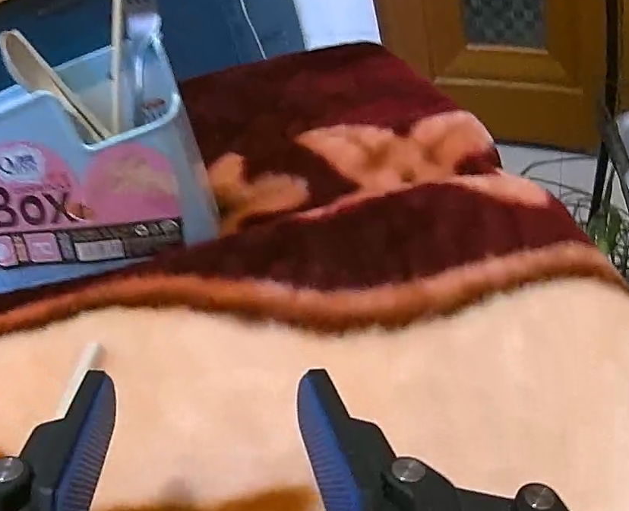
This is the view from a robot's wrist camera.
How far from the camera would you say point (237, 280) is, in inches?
~8.5 in

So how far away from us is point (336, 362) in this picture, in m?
~0.173 m

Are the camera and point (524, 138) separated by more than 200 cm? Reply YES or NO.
NO

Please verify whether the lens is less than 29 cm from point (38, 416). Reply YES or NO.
YES

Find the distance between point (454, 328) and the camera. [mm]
~176 mm

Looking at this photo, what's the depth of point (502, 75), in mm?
~1267 mm

